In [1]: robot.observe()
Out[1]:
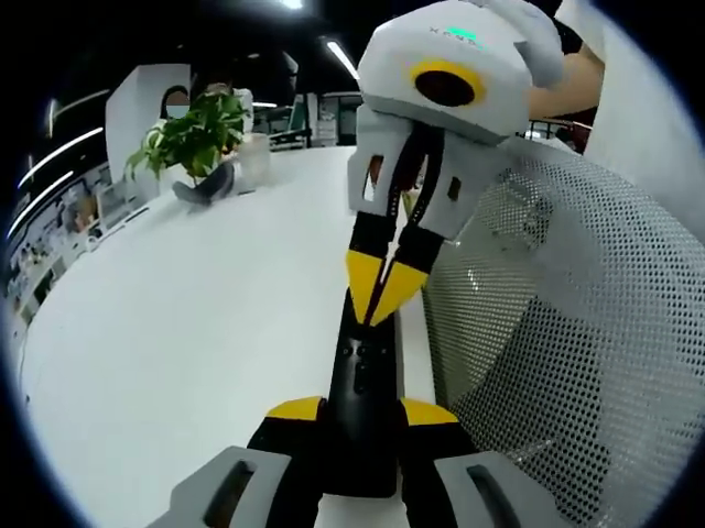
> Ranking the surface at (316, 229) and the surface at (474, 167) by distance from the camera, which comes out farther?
The surface at (316, 229)
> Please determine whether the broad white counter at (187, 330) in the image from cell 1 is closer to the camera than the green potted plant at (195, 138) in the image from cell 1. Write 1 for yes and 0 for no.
1
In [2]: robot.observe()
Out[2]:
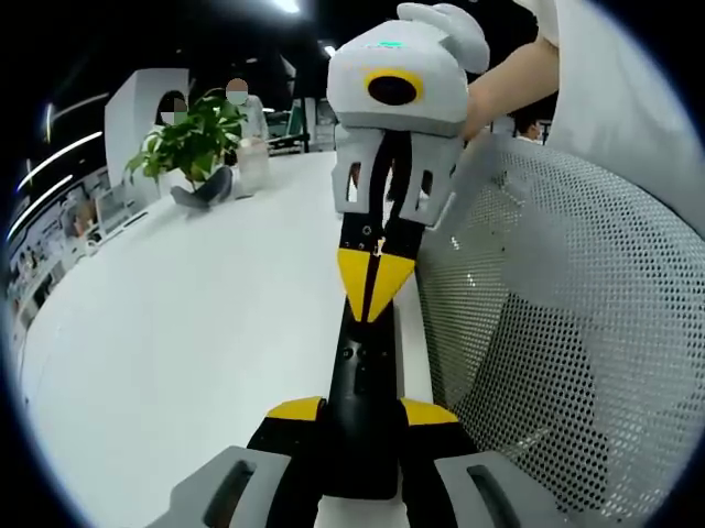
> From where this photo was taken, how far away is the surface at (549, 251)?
13.2 cm
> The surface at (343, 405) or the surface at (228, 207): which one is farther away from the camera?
The surface at (228, 207)
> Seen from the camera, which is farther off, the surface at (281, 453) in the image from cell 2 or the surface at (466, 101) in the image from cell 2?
The surface at (466, 101) in the image from cell 2
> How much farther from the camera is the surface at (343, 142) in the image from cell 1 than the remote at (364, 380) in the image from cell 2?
503.5 cm
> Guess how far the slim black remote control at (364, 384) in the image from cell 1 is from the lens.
10.8 cm
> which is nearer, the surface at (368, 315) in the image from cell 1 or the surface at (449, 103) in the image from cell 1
The surface at (449, 103) in the image from cell 1
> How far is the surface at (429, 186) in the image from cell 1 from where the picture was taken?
11.3 cm
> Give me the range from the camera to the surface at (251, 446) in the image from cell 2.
6.1 cm
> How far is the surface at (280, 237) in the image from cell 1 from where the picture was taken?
28.8 cm
